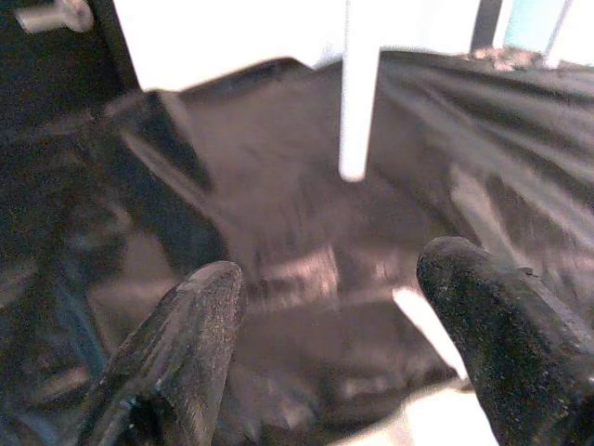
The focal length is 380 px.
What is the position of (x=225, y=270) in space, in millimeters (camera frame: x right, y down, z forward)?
(-19, 12, 93)

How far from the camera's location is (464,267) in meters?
0.084

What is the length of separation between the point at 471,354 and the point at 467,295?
0.042 feet

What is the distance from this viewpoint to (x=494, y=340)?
0.072m

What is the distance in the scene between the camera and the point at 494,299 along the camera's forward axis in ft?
0.234

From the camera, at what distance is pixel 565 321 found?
6.2 cm

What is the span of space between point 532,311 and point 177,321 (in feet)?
0.209

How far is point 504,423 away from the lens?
0.070 meters

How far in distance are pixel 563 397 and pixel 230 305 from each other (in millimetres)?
67

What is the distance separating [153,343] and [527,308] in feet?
0.217

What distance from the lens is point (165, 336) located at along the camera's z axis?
6.6cm

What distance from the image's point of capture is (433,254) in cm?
9.8

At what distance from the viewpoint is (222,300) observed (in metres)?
0.085

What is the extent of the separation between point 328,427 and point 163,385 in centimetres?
20.3

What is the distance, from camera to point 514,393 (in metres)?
0.066

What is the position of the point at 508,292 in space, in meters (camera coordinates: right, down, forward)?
(0.038, 0.013, 0.070)

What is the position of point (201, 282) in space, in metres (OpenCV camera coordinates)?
(-0.023, 0.014, 0.083)
